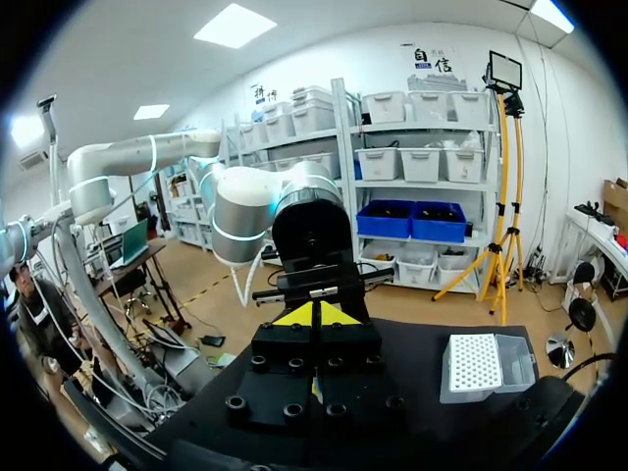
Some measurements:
Checking: how far is point (392, 101) from my camera right now?
Answer: Approximately 3.9 feet
Point (225, 277) is further than point (315, 159) by how much?
Answer: Approximately 2.0 feet
Determine whether point (338, 88) is positioned farther from the camera than point (405, 132).
Answer: No
Looking at this photo, what's the depth of point (275, 74)?
Answer: Approximately 6.7 feet
Give the depth of point (461, 191) relative to the camera.
Answer: Approximately 5.2 feet
So how far is point (392, 101) from point (461, 191)?
Answer: Approximately 3.5 feet
Estimate the distance that separates point (225, 277) and point (275, 74).
Answer: Approximately 8.6 feet
